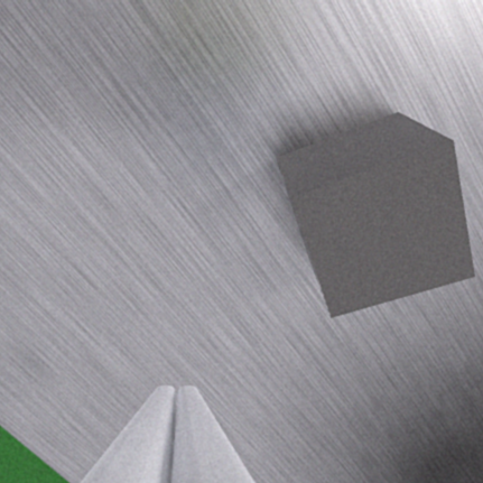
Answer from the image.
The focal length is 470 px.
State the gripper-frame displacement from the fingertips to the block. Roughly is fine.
56 millimetres right / 45 millimetres up / 26 millimetres forward
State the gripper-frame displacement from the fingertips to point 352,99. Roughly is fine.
56 millimetres right / 76 millimetres up / 64 millimetres forward
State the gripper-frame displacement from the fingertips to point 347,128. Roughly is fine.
56 millimetres right / 67 millimetres up / 66 millimetres forward
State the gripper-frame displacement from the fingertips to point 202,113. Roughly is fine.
6 millimetres right / 71 millimetres up / 67 millimetres forward
